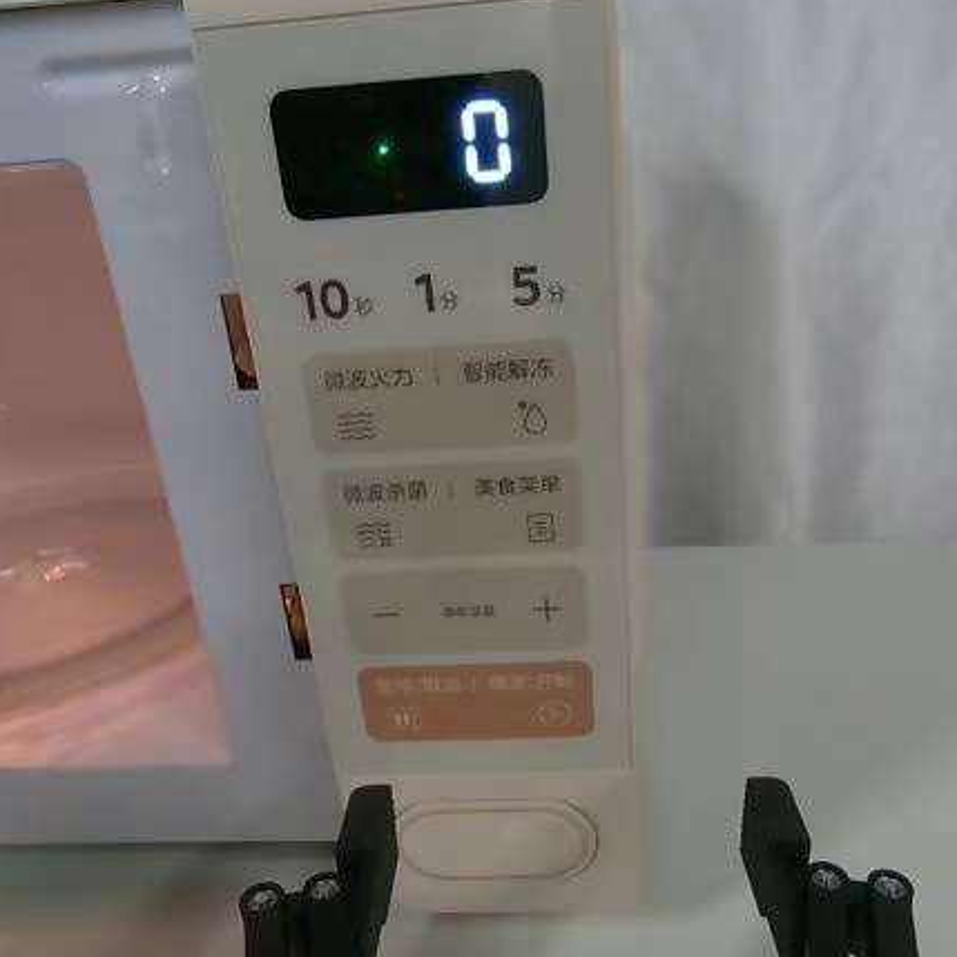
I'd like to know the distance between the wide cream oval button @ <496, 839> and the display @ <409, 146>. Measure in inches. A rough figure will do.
around 7 inches
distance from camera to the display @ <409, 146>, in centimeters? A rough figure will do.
around 17 centimeters
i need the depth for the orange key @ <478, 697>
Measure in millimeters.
around 221 millimeters
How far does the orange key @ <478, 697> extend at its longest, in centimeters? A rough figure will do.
around 6 centimeters
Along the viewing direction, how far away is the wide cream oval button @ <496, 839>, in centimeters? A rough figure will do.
around 24 centimeters
